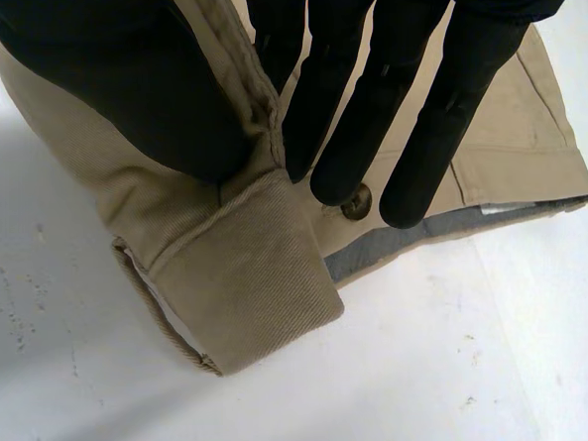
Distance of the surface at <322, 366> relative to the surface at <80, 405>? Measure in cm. ~9.9 centimetres
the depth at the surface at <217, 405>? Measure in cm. I'd estimate 15.4 centimetres.
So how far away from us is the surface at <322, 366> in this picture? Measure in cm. 18.1 centimetres or so.
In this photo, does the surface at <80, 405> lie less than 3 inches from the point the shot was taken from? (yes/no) No
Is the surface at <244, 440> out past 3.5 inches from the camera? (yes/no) Yes
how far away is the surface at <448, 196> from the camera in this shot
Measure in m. Approximately 0.244 metres.
